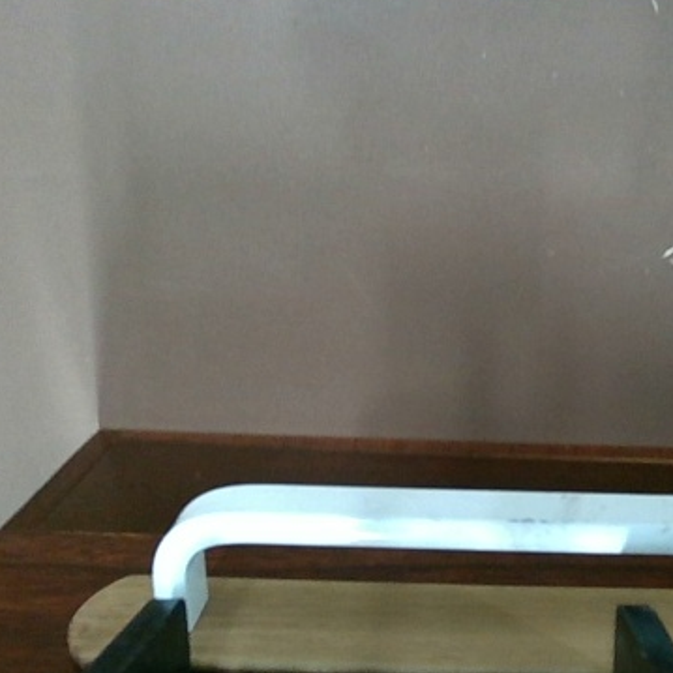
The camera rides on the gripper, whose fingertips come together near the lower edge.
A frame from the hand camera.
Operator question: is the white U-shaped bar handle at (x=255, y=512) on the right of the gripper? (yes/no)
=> No.
